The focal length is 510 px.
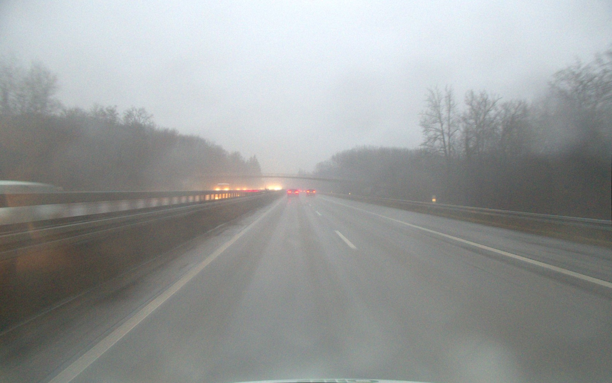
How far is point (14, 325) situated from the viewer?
16.9 feet

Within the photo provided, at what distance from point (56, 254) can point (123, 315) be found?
339cm

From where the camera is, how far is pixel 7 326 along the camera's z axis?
16.7 feet

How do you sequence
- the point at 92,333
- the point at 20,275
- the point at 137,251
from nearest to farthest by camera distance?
the point at 92,333, the point at 20,275, the point at 137,251

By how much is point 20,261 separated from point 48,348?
322cm

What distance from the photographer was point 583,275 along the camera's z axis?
9692mm

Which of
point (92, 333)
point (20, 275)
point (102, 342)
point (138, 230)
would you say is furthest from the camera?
point (138, 230)

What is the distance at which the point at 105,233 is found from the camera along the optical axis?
367 inches

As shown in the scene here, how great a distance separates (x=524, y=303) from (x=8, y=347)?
6.33 m

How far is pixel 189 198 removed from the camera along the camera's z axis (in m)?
19.8

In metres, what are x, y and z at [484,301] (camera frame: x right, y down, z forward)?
(2.44, 1.52, 7.27)

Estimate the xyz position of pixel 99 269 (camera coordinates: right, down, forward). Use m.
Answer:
(-3.19, 1.16, 7.76)

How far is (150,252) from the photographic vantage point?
10.5 meters

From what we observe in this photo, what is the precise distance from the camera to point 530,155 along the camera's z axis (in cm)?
4699

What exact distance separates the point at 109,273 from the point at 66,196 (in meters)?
1.80

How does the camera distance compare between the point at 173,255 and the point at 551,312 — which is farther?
the point at 173,255

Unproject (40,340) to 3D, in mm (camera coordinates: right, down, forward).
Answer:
(-2763, 1473, 5255)

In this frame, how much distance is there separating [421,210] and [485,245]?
2264 cm

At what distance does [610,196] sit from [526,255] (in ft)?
134

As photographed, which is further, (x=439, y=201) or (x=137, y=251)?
(x=439, y=201)

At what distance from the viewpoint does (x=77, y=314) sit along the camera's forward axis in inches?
247

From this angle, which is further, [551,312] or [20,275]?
[20,275]

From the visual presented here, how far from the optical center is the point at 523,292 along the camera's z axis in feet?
26.4
